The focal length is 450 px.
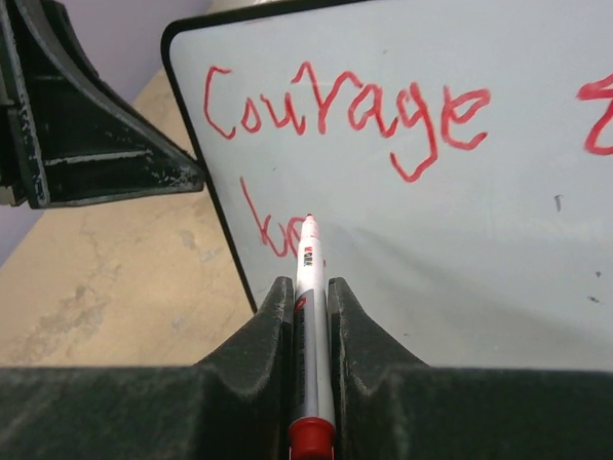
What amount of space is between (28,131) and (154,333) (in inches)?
9.52

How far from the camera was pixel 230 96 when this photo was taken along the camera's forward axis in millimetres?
226

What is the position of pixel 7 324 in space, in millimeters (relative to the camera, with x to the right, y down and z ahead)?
(-342, 109, 511)

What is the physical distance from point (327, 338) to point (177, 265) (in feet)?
1.173

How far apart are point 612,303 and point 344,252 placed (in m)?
0.124

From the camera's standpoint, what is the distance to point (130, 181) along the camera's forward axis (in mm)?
242

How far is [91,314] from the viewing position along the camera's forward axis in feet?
1.504

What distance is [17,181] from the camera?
216mm

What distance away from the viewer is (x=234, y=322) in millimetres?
374

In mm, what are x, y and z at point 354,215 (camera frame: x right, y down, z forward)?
(24, -7, 224)

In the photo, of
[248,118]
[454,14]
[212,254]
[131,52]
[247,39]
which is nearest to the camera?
[454,14]

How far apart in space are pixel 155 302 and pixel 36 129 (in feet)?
0.811

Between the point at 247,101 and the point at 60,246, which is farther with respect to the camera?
the point at 60,246

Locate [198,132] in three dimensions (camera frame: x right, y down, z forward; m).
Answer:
(-0.060, -0.054, 0.253)

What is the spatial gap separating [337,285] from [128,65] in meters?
0.686

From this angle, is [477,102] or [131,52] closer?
[477,102]

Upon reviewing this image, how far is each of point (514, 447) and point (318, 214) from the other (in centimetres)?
20.7

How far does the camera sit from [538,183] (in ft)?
0.550

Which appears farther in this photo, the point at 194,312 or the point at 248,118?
the point at 194,312

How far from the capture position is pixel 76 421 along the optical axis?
0.033 meters

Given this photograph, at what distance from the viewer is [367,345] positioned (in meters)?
0.087

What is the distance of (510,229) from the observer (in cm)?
18.4

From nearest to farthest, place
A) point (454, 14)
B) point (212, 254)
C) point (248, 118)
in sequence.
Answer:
point (454, 14) → point (248, 118) → point (212, 254)
